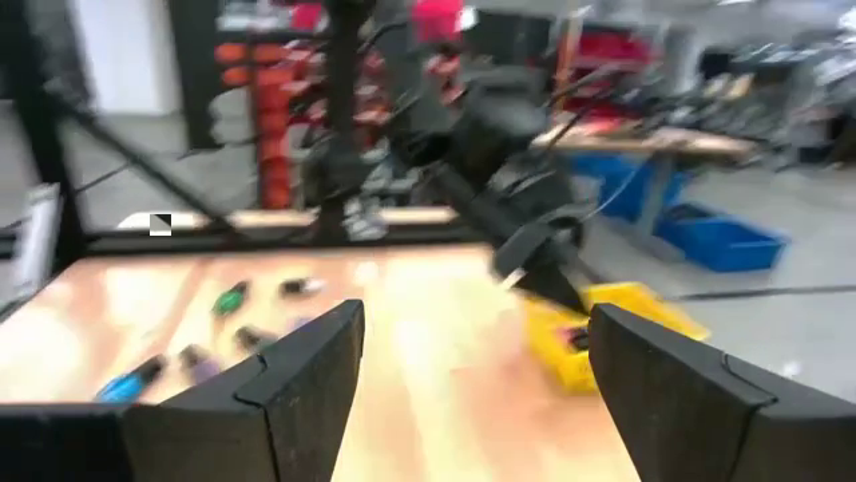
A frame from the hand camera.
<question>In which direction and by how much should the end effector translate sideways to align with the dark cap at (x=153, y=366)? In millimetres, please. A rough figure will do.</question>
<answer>271 left</answer>
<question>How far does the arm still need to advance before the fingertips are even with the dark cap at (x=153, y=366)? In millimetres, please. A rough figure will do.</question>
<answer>236</answer>
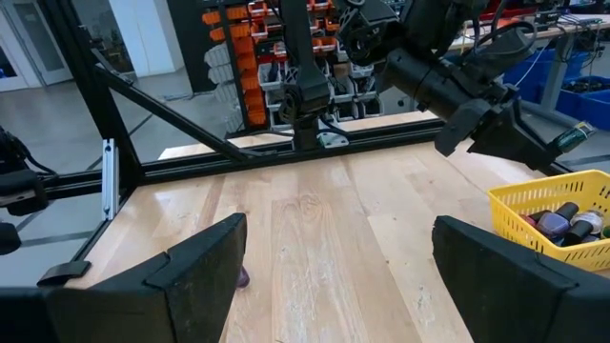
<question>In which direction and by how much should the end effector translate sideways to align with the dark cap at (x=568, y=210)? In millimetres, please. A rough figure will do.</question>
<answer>305 right</answer>
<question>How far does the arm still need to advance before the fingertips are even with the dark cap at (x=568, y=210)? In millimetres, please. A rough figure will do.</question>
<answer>232</answer>
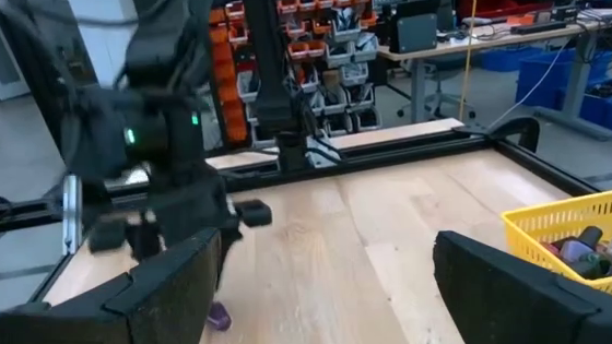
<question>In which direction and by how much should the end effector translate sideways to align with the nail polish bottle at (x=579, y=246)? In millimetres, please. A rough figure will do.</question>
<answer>277 right</answer>
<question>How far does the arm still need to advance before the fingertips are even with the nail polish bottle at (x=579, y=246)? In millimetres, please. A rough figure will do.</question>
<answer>205</answer>
